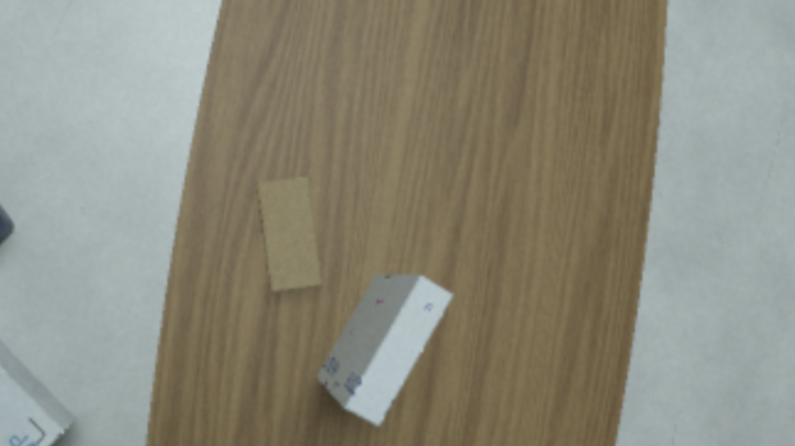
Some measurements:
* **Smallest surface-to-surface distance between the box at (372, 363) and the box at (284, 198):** 0.021 meters
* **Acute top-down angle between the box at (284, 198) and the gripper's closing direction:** 82°
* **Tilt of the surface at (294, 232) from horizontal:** 0°
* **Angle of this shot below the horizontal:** 76°
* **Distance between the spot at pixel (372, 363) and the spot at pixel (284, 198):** 0.113 meters
